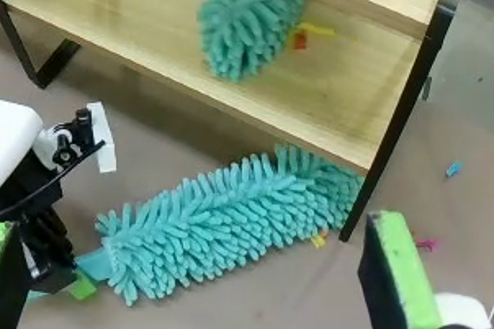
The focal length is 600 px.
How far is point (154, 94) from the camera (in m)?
0.634
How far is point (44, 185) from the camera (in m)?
0.395
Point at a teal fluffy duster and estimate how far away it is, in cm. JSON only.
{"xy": [197, 231], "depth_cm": 49.9}
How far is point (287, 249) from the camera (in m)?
0.535
